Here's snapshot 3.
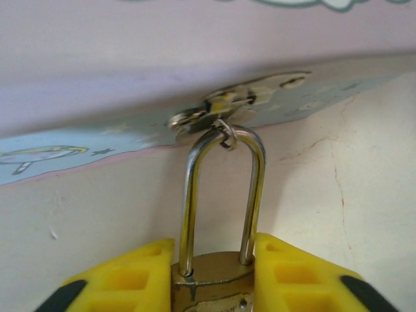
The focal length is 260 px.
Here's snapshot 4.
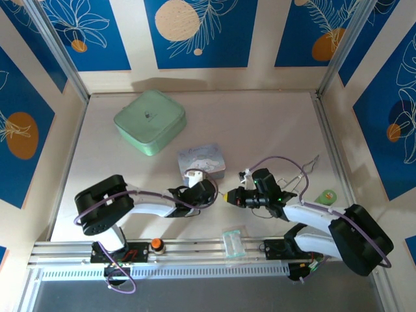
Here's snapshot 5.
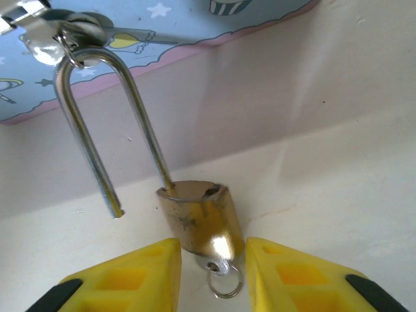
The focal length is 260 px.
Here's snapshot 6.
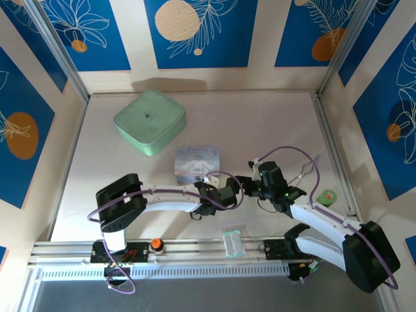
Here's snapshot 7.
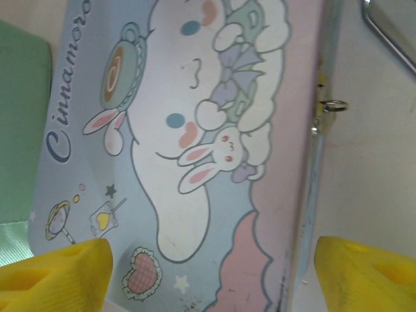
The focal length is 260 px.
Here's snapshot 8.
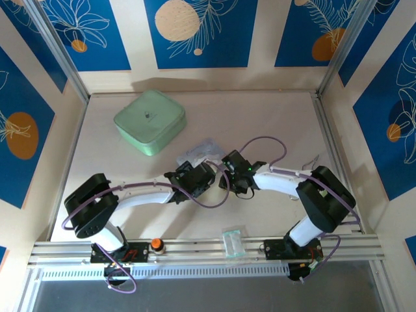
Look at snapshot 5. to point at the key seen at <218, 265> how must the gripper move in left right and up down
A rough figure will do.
right by 0 cm, down by 1 cm
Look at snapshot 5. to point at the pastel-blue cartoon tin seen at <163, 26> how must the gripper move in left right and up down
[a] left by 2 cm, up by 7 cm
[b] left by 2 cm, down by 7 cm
[a]
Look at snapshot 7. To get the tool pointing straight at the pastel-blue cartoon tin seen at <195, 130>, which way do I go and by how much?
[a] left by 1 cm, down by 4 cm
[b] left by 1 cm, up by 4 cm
[b]
